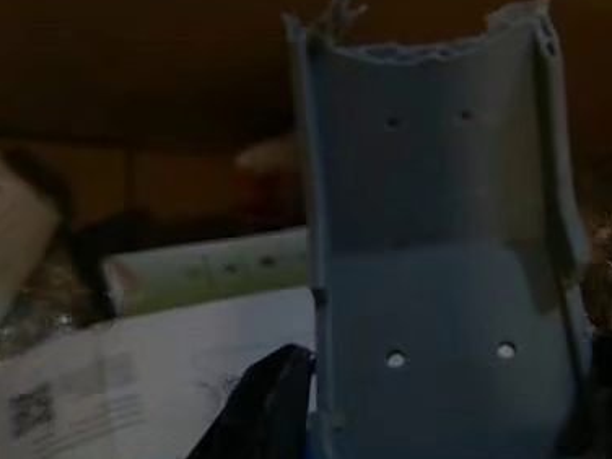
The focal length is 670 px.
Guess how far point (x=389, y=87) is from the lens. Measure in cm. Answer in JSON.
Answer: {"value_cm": 13.2}
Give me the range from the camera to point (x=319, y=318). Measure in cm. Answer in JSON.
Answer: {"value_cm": 11.8}
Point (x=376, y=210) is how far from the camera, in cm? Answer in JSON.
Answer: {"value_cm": 12.7}
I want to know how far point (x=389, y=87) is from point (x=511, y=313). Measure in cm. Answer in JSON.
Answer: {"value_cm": 5.0}
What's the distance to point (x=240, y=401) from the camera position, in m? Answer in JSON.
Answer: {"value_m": 0.092}
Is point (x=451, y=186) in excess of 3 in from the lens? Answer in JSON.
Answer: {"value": true}
